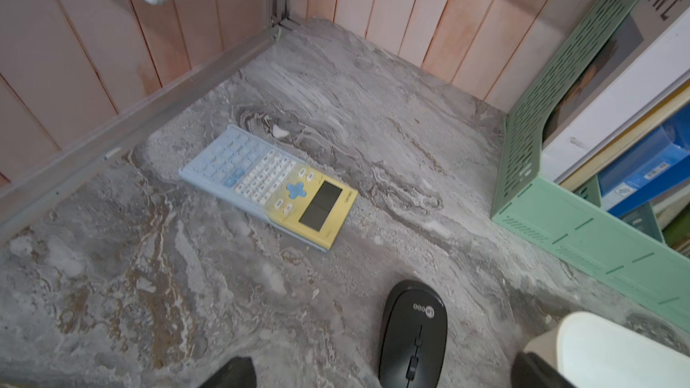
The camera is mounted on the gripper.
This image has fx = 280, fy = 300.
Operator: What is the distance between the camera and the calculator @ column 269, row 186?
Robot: 28 centimetres.
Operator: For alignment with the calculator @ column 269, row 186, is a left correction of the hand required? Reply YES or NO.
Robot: YES.
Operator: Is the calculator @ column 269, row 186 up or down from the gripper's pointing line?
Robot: Down.
